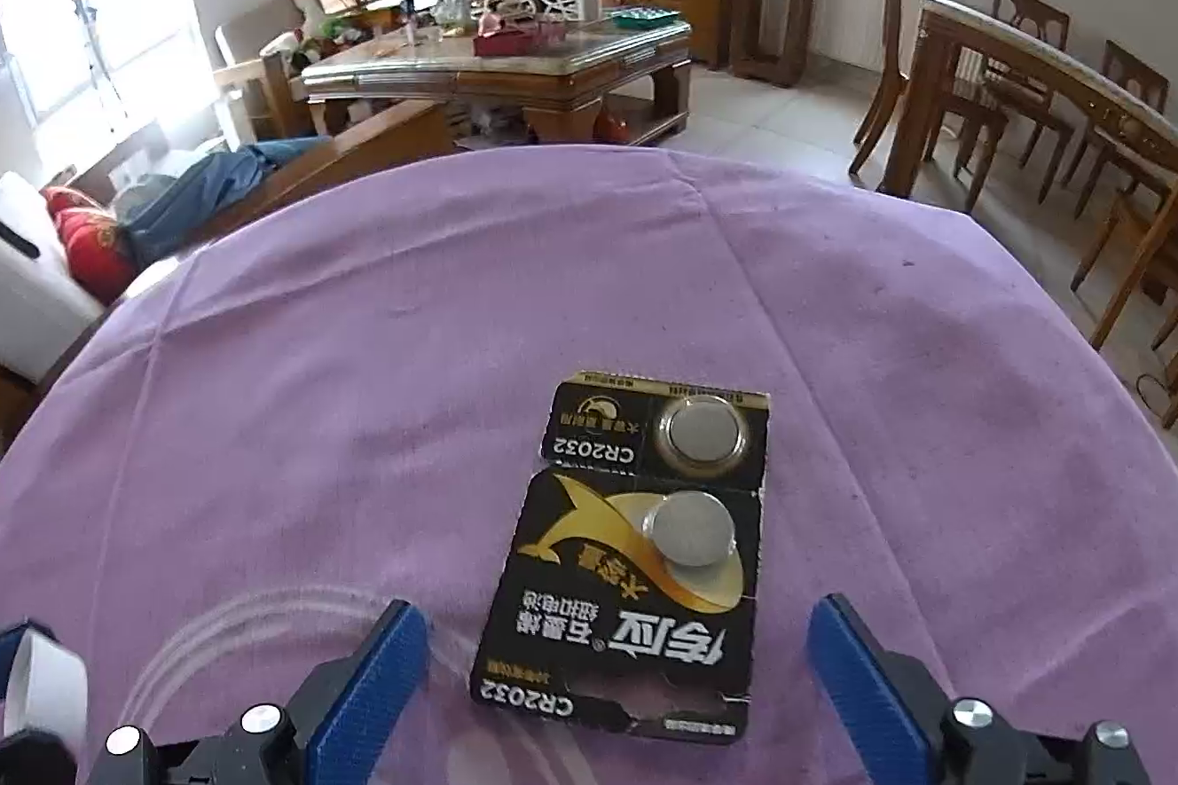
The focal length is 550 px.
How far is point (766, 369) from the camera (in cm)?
16.8
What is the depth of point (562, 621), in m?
0.115
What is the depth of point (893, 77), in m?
1.459
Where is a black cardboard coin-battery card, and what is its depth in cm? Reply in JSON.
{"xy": [608, 636], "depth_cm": 11.3}
